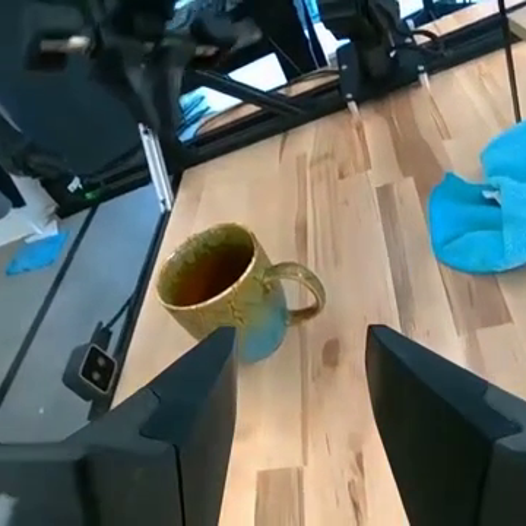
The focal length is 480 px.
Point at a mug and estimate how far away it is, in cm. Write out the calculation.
Pixel: (214, 272)
Edge pixels: (188, 240), (283, 335)
Apparent size = √((283 - 188)² + (335 - 240)²) = 134 px
True size ≈ 12.7 cm
Distance from the camera = focal length · true size / apparent size = 480 · 12.7 / 134 = 45.5 cm
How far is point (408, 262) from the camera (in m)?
0.470
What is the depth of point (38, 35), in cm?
33.8
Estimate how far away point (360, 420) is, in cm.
37.8
